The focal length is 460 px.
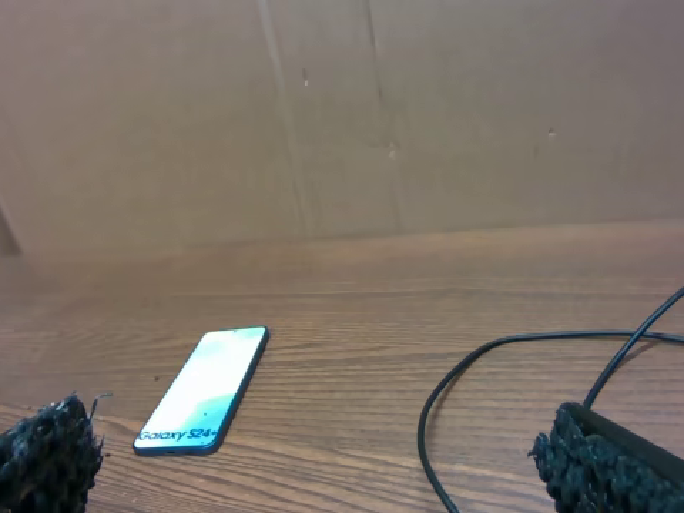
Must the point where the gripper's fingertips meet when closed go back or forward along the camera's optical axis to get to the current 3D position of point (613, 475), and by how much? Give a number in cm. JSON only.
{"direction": "back", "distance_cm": 1.9}

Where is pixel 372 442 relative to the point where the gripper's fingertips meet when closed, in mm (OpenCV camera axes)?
(25, 98, 235)

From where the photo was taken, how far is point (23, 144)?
0.827 meters

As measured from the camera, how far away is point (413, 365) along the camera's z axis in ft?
1.300

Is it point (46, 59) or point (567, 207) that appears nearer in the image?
point (567, 207)

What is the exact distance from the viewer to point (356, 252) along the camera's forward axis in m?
0.627

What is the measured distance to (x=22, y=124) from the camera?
80.8cm

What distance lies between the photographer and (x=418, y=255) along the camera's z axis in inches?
22.88

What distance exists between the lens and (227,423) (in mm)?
370

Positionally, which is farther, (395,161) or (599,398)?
(395,161)

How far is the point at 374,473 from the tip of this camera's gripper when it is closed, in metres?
0.239

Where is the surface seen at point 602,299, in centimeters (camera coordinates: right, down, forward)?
(23.7, 4.0, 42.5)

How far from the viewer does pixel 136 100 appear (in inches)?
27.89

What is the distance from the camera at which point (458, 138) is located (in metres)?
0.578

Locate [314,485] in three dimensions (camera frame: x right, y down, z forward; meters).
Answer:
(-0.018, 0.152, 0.307)

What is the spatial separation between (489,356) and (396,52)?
376mm

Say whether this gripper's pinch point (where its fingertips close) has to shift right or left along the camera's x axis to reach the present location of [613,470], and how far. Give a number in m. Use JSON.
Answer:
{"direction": "right", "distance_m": 0.047}

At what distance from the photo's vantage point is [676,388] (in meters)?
0.321

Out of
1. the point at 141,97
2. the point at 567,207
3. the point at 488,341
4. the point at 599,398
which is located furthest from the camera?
the point at 141,97

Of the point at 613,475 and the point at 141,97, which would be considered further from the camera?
the point at 141,97

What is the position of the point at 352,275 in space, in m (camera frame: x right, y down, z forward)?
(0.013, 0.023, 0.568)

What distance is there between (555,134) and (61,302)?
2.329 feet

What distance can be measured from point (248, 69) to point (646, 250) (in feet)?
1.733

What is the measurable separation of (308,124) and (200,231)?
27.9 cm

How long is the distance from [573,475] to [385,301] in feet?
1.344

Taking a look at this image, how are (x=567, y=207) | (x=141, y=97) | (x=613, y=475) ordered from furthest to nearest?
(x=141, y=97) → (x=567, y=207) → (x=613, y=475)

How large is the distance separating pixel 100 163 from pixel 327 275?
19.14 inches
